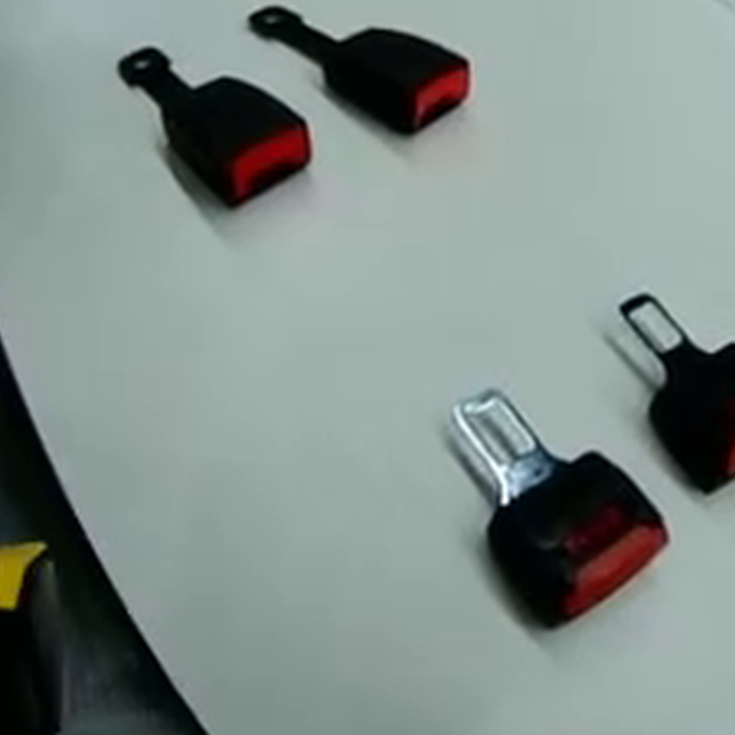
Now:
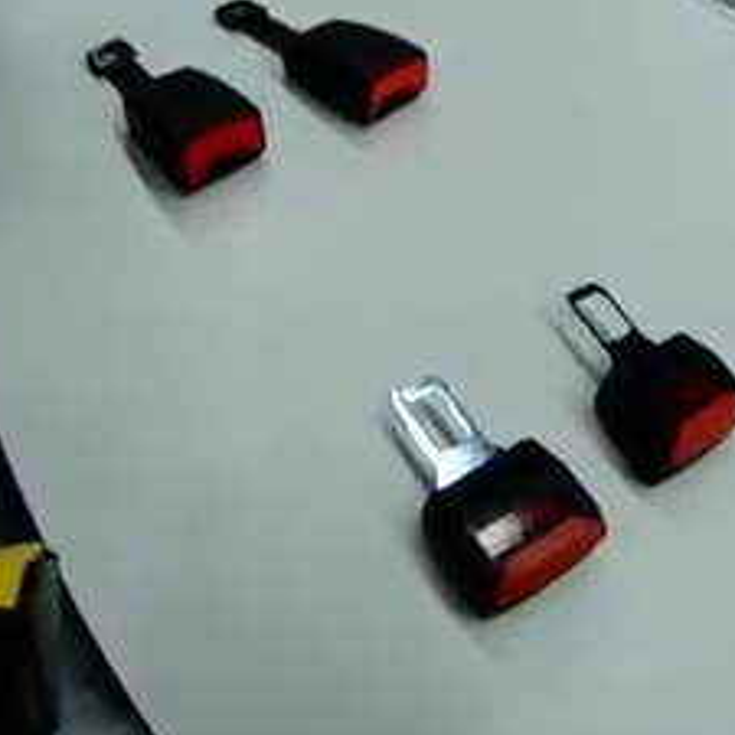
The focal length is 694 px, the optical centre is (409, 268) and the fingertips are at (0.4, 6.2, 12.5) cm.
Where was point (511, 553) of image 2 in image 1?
[580, 564]
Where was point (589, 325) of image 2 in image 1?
[643, 335]
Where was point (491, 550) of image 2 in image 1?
[560, 561]
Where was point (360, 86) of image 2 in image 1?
[404, 95]
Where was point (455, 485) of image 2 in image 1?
[520, 497]
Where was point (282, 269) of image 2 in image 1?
[334, 283]
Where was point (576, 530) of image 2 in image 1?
[640, 540]
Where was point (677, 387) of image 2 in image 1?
[731, 396]
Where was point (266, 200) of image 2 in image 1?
[313, 213]
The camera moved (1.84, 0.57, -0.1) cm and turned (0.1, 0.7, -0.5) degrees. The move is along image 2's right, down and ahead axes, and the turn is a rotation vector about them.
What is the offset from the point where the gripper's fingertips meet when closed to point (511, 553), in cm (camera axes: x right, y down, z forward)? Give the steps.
Match in image 1: (580, 564)
Lens distortion: too large to triangulate
Estimated depth ≈ 20.1 cm
Right of the camera ≈ 3.2 cm
Down from the camera ≈ 8.9 cm
From the fingertips = (right, down, depth) − fingertips = (3.2, 8.9, 20.1) − (0.4, 6.2, 12.5) = (2.8, 2.7, 7.6) cm
Would the fingertips close on that exact spot? no
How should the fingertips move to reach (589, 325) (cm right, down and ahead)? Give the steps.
Match in image 1: (643, 335)
Lens distortion: too large to triangulate
Estimated depth ≈ 27.6 cm
Right of the camera ≈ 7.4 cm
Down from the camera ≈ 2.3 cm
From the fingertips = (right, down, depth) − fingertips = (7.4, 2.3, 27.6) − (0.4, 6.2, 12.5) = (7.0, -3.9, 15.1) cm
Would the fingertips close on that exact spot? no
